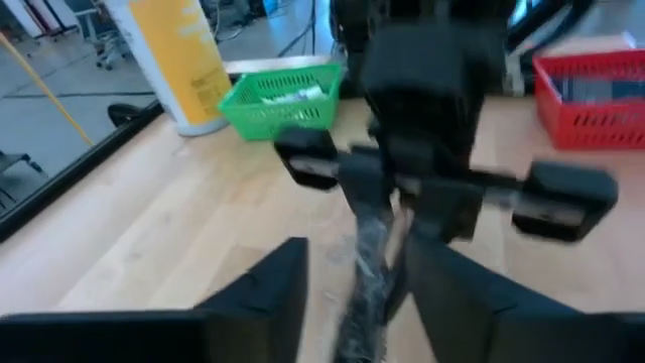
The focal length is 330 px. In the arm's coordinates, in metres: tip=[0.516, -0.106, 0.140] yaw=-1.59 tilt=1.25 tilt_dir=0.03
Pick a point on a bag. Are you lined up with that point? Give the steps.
Bag: at (368, 263)
Spot straight below the gripper: below the image
Offset right in the image: about 0.004 m
Offset up in the image: about 0.021 m
Image right, in the arm's axes = (cos(yaw), sin(yaw)) = (cos(-1.59), sin(-1.59)) = (-0.019, -1.000)
Image up, in the arm's axes = (-sin(yaw), cos(yaw)) = (1.000, -0.019)
Move = offset right * image right + offset up * image up = 0.004 * (-0.019, -1.000) + 0.021 * (1.000, -0.019) = (0.021, -0.004) m
Target = tip + move = (0.516, -0.106) + (0.021, -0.004) = (0.537, -0.110) m
Distance to move = sqrt(0.021^2 + (-0.004)^2) = 0.021 m
Lined up (within 0.02 m)? 0.021 >= 0.02, so no
